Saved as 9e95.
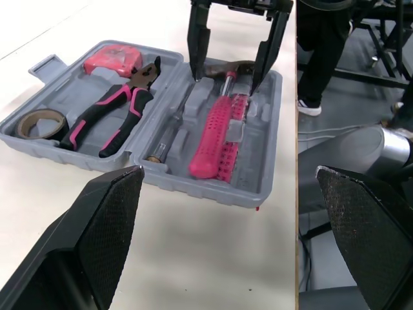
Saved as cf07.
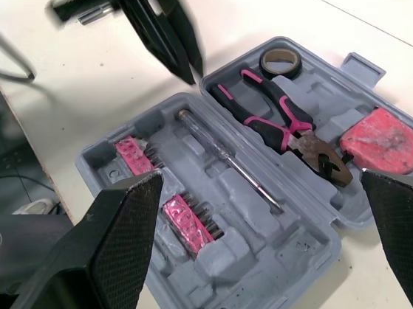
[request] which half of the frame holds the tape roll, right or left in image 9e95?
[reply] left
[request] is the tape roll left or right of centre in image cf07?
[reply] right
